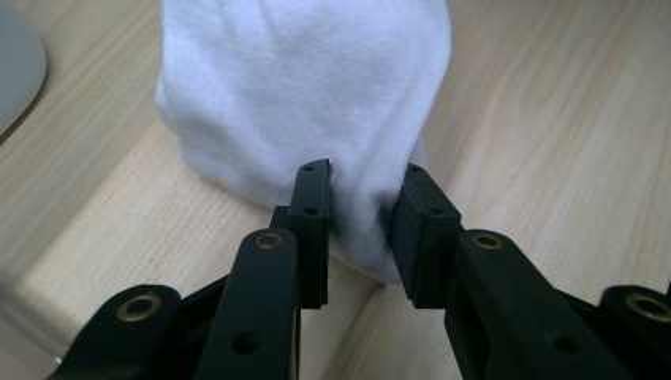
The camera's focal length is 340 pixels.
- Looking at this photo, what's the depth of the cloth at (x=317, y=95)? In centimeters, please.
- about 9.7 centimeters
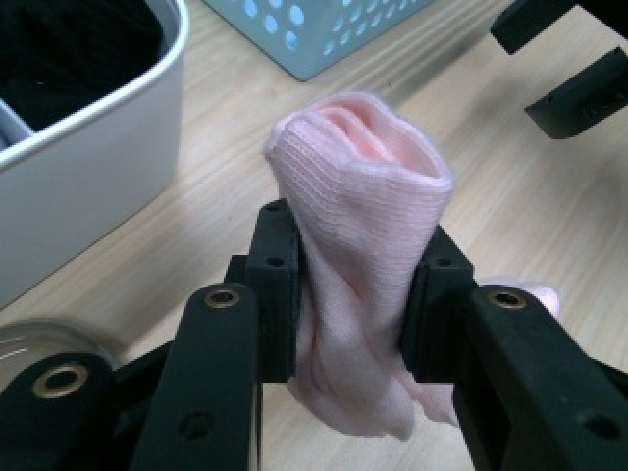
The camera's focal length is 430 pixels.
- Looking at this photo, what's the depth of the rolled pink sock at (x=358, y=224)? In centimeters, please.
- about 8.0 centimeters
